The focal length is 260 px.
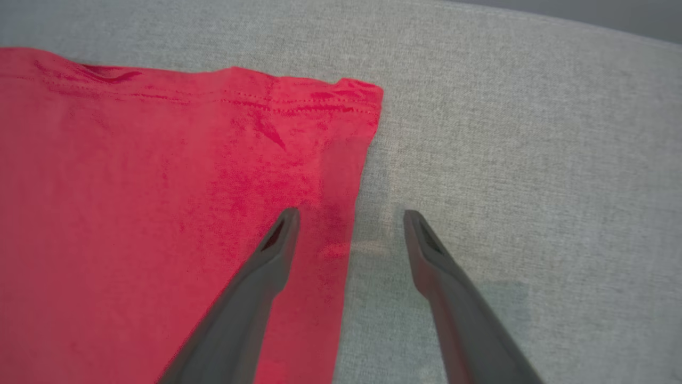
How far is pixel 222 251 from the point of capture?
0.14m

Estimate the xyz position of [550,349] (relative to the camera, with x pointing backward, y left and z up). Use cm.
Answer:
(-13.8, -11.6, -8.7)

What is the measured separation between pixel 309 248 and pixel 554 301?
136 mm

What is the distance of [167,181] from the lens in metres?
0.14

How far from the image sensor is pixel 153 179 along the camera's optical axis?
14.5cm

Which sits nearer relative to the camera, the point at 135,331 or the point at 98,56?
the point at 135,331

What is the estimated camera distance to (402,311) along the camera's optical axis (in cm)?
13.8

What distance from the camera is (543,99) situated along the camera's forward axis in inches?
5.78

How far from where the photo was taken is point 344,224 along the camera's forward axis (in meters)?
0.14

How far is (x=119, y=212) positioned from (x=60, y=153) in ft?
0.17

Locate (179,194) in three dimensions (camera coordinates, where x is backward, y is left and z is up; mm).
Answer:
(-145, 89, -2)

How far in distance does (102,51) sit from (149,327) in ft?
0.55

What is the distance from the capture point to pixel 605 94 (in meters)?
0.15

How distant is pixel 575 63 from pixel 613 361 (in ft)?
0.57

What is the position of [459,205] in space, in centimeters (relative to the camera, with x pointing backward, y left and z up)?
(-14.0, -6.4, -0.8)

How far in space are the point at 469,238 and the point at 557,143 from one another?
0.241ft

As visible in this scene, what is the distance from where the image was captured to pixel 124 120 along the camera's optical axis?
14.9 centimetres

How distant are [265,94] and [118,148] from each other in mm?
91

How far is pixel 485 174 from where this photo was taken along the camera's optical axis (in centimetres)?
14.1

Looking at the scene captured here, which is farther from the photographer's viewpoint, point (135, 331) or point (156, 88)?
point (156, 88)

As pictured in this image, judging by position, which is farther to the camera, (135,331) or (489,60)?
(489,60)
